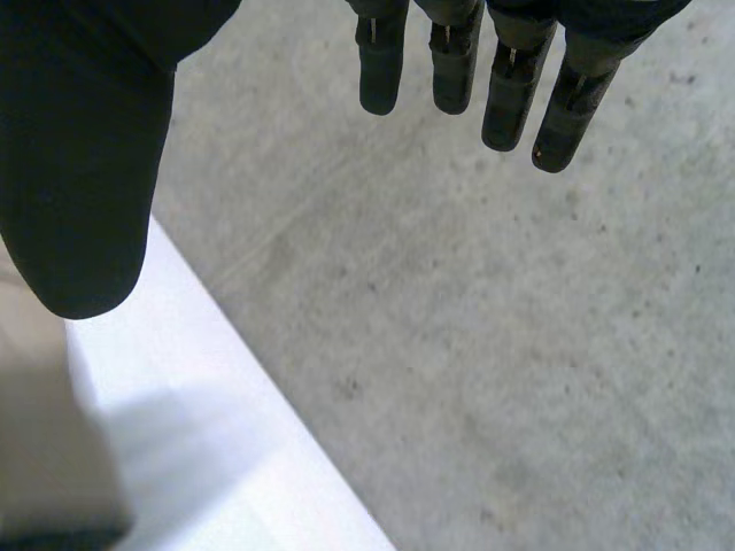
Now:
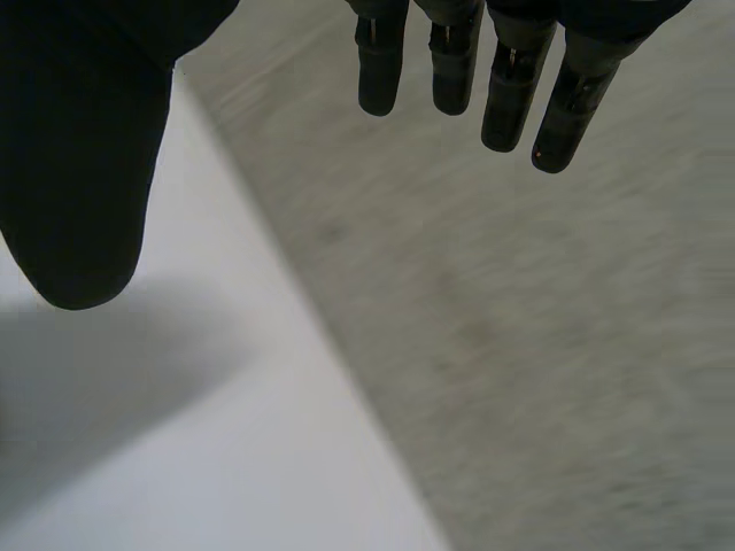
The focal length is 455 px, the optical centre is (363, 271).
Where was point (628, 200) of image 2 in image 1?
[635, 321]
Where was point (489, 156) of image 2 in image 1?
[491, 297]
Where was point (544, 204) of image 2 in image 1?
[554, 336]
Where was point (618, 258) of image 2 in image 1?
[640, 380]
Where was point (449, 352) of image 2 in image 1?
[489, 501]
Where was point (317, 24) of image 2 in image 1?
[307, 196]
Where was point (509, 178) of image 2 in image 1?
[514, 315]
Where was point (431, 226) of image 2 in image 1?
[446, 372]
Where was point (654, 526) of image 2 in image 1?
out of view
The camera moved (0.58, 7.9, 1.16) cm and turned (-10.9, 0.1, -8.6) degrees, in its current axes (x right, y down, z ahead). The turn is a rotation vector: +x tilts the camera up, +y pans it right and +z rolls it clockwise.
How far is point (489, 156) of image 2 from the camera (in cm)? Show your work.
Same point in image 1: (491, 297)
Lens distortion: small
Without the rotation = (491, 297) rotated by (10.9, -0.1, 8.6) degrees = (492, 229)
Shift in y = 229 - 156 = 73 px
Pixels from centre = 229 - 271 = -42 px
Depth = (focal length · move down - pixels from centre · move ahead) / shift = (455 · 7.9 - (-42) · 1.16) / 73 = (3594.5 - (-48.72)) / 73 = 3643.22 / 73 = 49.9 cm
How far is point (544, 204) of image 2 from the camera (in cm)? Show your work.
Same point in image 1: (554, 336)
Lens distortion: small
Without the rotation = (554, 336) rotated by (10.9, -0.1, 8.6) degrees = (545, 277)
Shift in y = 277 - 204 = 73 px
Pixels from centre = 277 - 271 = 6 px
Depth = (focal length · move down - pixels from centre · move ahead) / shift = (455 · 7.9 - 6 · 1.16) / 73 = (3594.5 - 6.96) / 73 = 3587.54 / 73 = 49.1 cm
